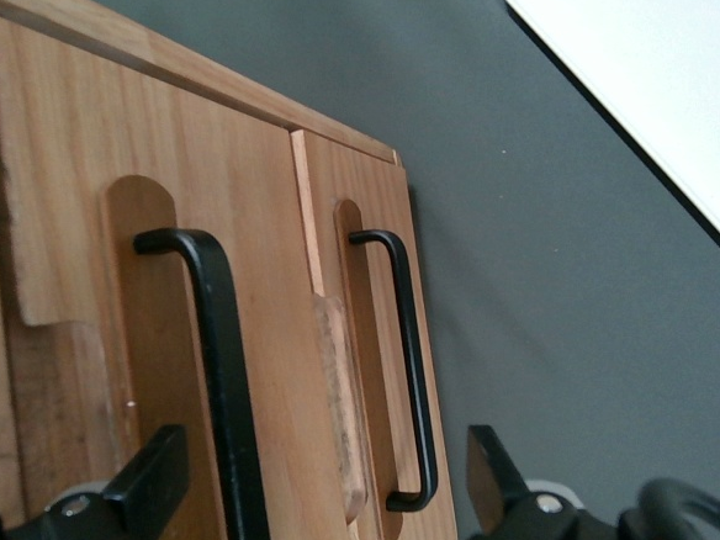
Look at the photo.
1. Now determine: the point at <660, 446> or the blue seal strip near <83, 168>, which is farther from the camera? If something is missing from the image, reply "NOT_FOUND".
NOT_FOUND
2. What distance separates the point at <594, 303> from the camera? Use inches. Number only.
13.8
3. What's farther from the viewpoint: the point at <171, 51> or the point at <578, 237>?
point at <578, 237>
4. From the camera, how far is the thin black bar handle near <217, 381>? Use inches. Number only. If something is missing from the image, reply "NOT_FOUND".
5.8
